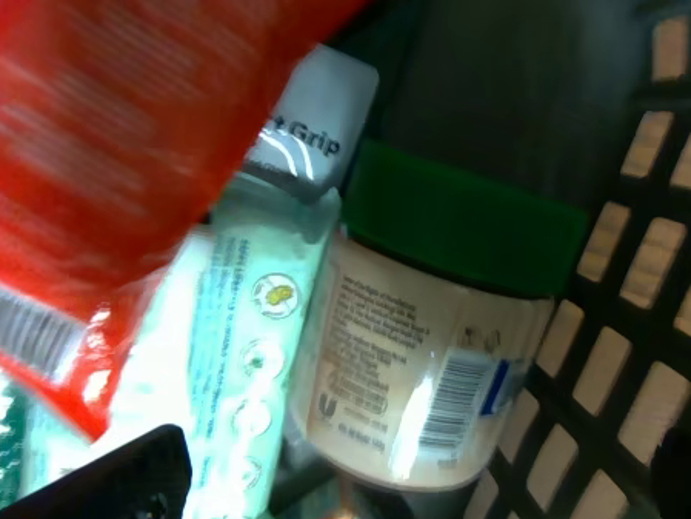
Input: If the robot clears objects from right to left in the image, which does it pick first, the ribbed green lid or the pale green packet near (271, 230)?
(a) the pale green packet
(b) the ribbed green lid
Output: (b) the ribbed green lid
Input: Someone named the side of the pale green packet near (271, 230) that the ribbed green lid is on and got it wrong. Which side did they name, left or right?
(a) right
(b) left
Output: (b) left
